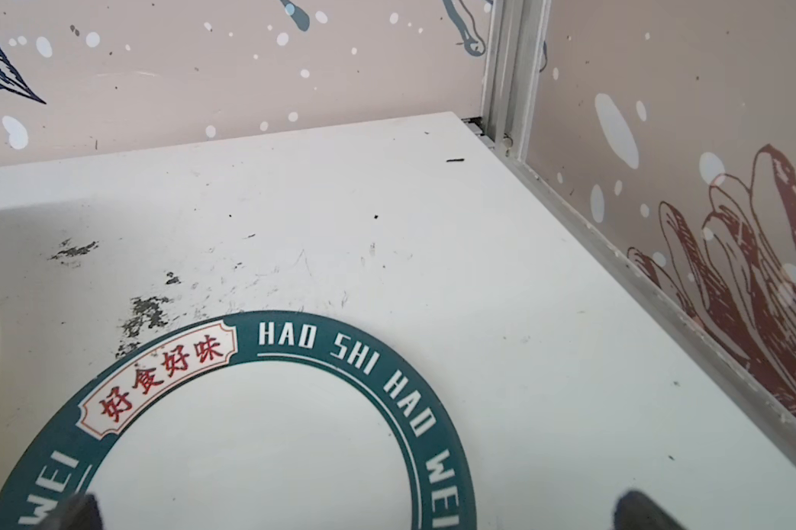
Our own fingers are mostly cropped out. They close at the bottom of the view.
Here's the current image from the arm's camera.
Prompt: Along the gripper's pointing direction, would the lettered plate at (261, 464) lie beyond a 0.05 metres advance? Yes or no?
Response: Yes.

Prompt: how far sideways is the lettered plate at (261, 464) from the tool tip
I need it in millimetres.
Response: 39 millimetres left.

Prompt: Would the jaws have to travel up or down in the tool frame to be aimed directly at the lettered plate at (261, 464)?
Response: Down.

